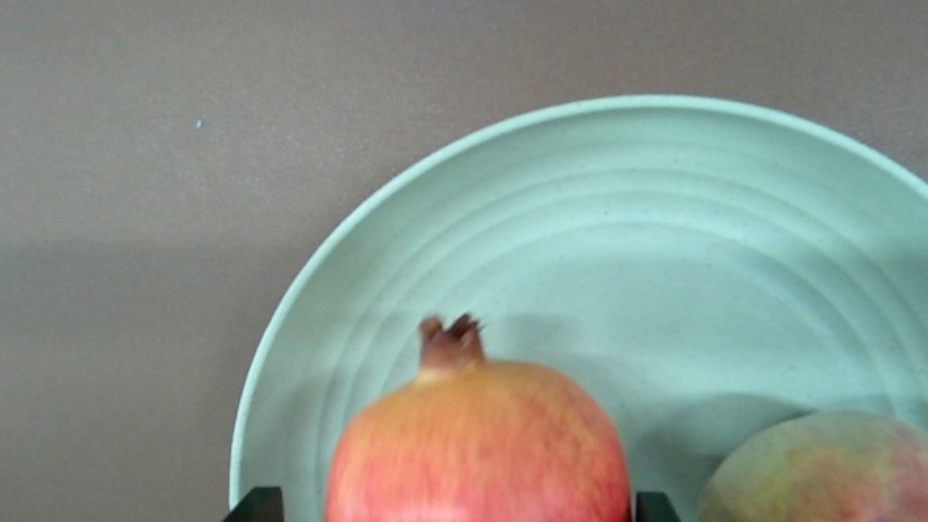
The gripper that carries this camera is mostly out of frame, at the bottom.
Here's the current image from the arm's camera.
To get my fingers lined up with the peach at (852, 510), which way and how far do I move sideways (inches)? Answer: 3.2 in to the right to line up with the peach at (852, 510).
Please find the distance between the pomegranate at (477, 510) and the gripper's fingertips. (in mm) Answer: Estimated at 50 mm.
